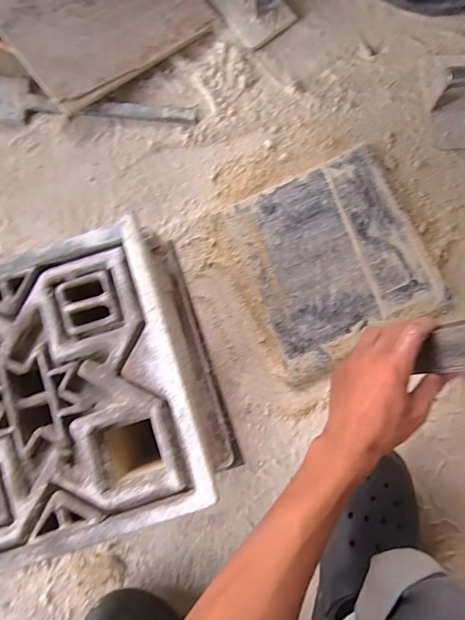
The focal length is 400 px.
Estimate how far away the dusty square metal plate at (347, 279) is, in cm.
56.3
